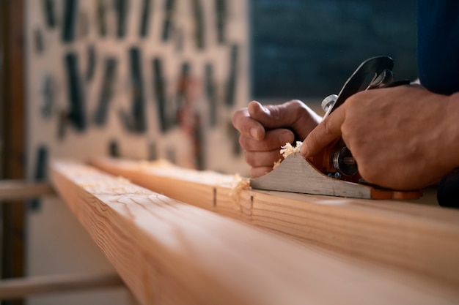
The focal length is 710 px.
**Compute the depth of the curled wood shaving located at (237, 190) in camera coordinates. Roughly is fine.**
It's 68 centimetres away.

